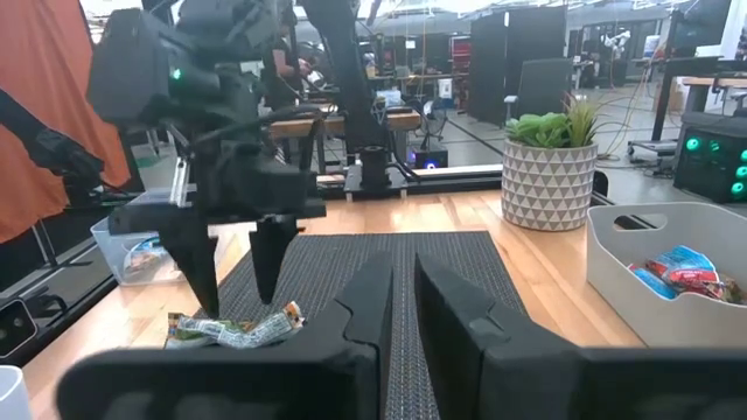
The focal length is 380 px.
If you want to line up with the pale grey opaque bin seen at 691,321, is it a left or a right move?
Right.

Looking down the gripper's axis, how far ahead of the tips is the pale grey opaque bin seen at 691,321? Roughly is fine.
0.13 metres.

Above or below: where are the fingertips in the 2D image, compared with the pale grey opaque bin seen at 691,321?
Above.

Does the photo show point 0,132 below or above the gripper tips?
Above.

